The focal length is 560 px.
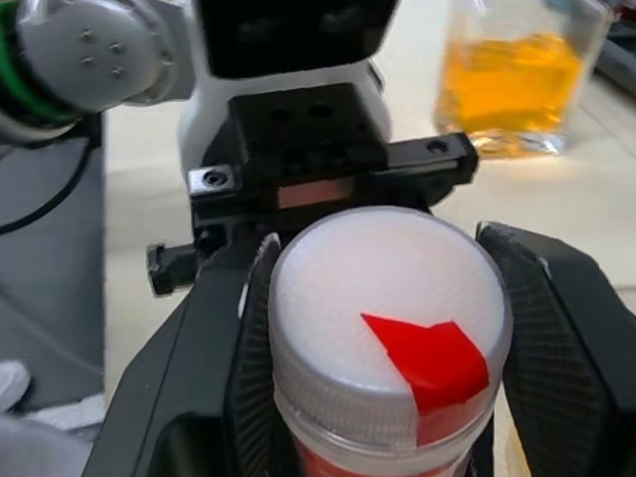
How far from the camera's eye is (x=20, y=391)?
3.580 ft

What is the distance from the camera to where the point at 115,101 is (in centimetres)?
23.3

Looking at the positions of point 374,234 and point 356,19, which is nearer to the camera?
point 374,234

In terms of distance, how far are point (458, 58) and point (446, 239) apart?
0.319 m

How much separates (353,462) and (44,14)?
20.3 cm

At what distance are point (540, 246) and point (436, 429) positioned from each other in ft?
0.098

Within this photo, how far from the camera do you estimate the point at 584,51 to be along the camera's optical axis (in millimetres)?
358

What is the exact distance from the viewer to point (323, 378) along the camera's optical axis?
0.239ft

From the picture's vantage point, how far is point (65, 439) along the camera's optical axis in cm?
45.0

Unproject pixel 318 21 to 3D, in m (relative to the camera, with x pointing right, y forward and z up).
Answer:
(0.000, 0.112, 0.044)

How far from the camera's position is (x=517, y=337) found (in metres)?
0.081

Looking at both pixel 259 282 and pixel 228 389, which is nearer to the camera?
pixel 228 389

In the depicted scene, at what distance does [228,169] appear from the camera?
5.22 inches

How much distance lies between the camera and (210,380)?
63mm

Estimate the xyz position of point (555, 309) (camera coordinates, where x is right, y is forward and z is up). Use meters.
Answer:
(0.030, 0.069, -0.009)

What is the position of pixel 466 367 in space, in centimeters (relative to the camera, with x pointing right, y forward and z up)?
(1.9, 7.1, -1.6)

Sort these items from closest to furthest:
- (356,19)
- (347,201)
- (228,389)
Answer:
(228,389) → (356,19) → (347,201)

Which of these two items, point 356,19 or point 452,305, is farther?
point 356,19

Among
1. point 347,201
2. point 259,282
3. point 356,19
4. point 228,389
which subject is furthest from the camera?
point 347,201

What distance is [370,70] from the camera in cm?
14.8

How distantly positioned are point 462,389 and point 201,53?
8.7cm

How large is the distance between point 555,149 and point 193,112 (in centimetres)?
34.8

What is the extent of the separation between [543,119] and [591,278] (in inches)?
14.11
